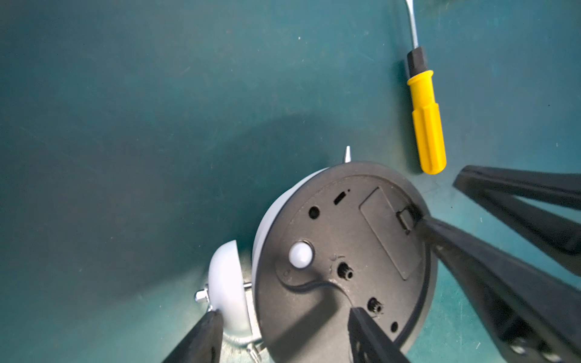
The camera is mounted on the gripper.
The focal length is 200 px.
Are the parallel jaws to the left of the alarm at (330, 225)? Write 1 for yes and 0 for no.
1
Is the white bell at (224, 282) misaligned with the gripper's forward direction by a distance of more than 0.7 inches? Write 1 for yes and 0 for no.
1
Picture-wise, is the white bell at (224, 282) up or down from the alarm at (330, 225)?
down
